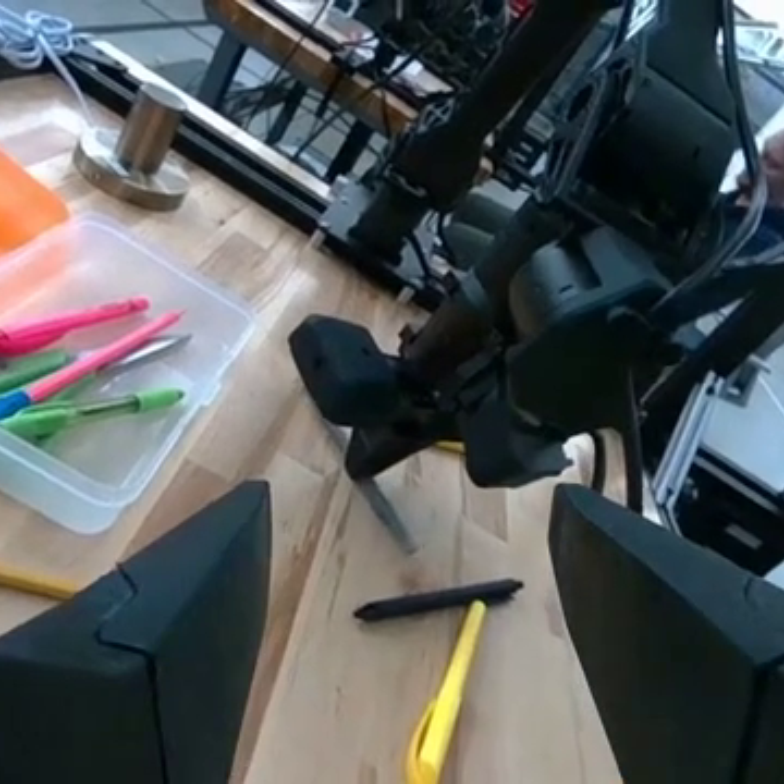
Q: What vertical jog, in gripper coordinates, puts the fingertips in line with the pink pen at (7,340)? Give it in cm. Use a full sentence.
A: In the gripper frame, the vertical correction needed to align with the pink pen at (7,340) is 3.8 cm down.
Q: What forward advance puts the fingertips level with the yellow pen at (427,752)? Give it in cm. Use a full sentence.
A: The along-axis distance from the fingertips to the yellow pen at (427,752) works out to 14.9 cm.
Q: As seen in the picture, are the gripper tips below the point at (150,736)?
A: No.
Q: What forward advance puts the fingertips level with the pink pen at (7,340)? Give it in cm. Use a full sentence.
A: The along-axis distance from the fingertips to the pink pen at (7,340) works out to 24.6 cm.
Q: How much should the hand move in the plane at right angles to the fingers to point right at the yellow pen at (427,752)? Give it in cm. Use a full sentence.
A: The gripper is lined up with the yellow pen at (427,752) once it moves 2.1 cm to the right and 20.5 cm down.
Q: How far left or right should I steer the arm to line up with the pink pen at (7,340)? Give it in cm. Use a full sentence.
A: The horizontal offset in the image from the tool tip to the pink pen at (7,340) is 18.8 cm to the left.
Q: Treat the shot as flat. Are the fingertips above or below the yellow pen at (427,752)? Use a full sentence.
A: The fingertips appear above the yellow pen at (427,752) in the shot.
